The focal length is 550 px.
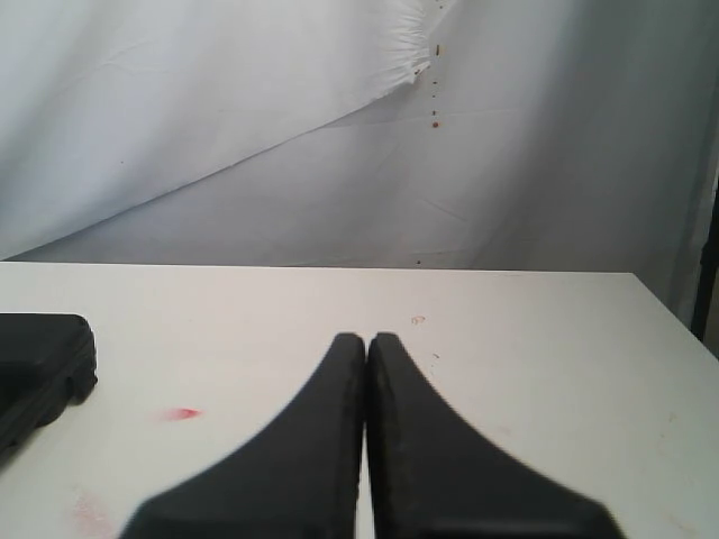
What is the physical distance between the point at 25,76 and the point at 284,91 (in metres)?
0.41

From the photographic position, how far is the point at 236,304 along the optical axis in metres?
0.63

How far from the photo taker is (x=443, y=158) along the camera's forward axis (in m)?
0.94

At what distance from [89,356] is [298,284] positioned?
0.839 feet

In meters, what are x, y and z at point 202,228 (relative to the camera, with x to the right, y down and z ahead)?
(-0.279, -0.034, 0.995)

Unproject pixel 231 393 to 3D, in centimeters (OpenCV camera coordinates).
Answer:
(-10.9, 12.7, 48.1)

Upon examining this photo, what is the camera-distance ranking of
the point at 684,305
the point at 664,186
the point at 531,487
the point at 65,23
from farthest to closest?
the point at 684,305 → the point at 664,186 → the point at 65,23 → the point at 531,487

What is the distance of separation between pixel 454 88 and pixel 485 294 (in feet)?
1.33

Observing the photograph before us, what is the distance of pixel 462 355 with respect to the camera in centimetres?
53.6

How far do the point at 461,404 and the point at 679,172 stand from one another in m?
0.70

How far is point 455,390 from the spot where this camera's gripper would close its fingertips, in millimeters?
387

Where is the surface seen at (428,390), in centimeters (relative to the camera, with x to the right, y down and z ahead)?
(1.1, 2.3, 9.1)

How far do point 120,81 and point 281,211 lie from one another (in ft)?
1.08

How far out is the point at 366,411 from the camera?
103 mm

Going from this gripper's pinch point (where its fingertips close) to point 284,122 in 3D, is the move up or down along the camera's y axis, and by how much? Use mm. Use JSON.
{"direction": "up", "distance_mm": 241}

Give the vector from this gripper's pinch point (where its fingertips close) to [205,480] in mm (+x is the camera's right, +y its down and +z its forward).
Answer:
(-19, -8, -58)

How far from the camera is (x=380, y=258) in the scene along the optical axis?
1.01 m

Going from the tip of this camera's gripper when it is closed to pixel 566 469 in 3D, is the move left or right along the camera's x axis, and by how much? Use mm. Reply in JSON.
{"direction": "right", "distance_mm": 149}

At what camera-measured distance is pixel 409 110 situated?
918 millimetres

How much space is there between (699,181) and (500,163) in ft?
1.08

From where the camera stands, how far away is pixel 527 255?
39.28 inches

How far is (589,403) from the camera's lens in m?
0.47

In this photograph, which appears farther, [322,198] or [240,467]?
[322,198]

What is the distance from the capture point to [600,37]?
87.0cm

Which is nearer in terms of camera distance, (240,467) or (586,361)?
(240,467)

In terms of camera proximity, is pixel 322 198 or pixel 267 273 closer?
pixel 267 273

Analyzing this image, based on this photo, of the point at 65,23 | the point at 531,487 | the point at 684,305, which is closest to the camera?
the point at 531,487
